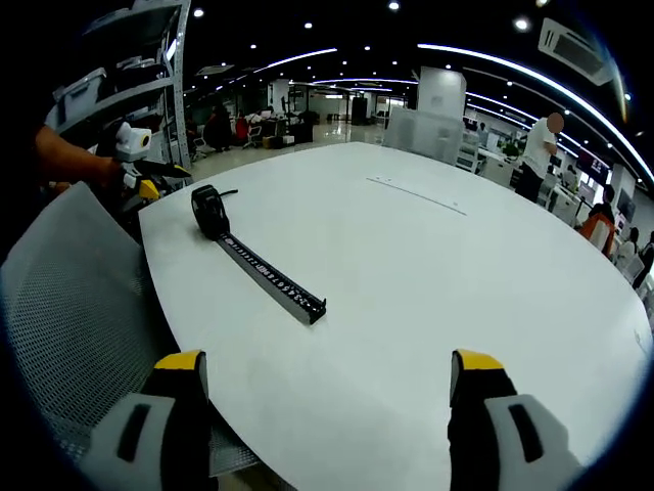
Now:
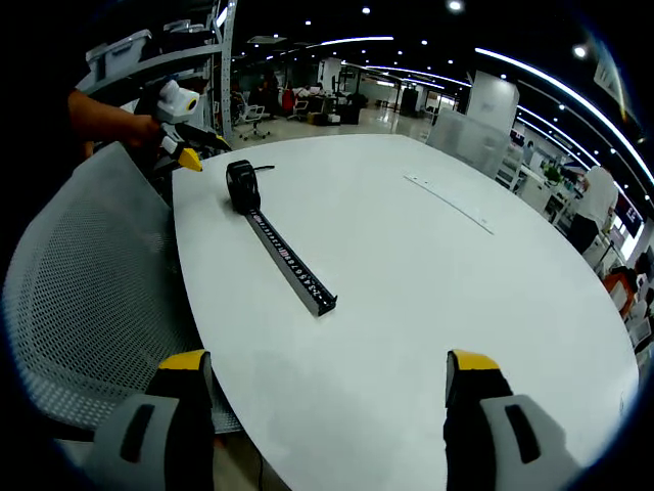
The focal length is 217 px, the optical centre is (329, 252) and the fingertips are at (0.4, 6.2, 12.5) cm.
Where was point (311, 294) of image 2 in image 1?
[298, 303]
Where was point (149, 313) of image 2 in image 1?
[132, 351]
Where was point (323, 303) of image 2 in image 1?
[313, 309]
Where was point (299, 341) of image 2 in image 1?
[294, 349]
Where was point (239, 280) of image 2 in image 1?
[220, 303]
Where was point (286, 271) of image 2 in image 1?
[267, 286]
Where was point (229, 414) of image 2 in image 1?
[240, 448]
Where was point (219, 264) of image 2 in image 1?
[196, 290]
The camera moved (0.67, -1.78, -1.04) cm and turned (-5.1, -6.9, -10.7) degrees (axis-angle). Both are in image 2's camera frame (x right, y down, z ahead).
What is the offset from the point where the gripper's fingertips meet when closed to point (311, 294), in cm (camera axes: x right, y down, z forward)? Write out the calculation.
Match in image 1: (298, 303)
Lens distortion: small
With the camera's turn undone = (298, 303) rotated by (5.1, 6.9, 10.7) degrees = (318, 279)
Parallax in y = 279 - 294 = -15 px
Pixels from centre = 279 - 252 = 27 px
Depth = (focal length * move down - pixels from centre * move ahead) / parallax = (217 * (-1.78) - 27 * (-1.04)) / (-15) = (-386.26 - (-28.08)) / (-15) = -358.18 / (-15) = 23.9 cm
Right of the camera = (x - centre x) * depth / focal length = (311 - 329) * 23.9 / 217 = -2.0 cm
Down from the camera = (y - centre y) * depth / focal length = (294 - 252) * 23.9 / 217 = 4.6 cm
Offset = (right, down, depth) - fingertips = (-2.0, 4.6, 23.9) - (0.4, 6.2, 12.5) = (-2.4, -1.6, 11.4) cm
Between the fingers? no
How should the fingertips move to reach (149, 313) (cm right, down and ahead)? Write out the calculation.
Match in image 1: (132, 351)
Lens distortion: too large to triangulate
Depth ~ 17.9 cm
Right of the camera ~ -20.9 cm
Down from the camera ~ 7.1 cm
Offset = (right, down, depth) - fingertips = (-20.9, 7.1, 17.9) - (0.4, 6.2, 12.5) = (-21.3, 0.9, 5.4) cm
Between the fingers? no
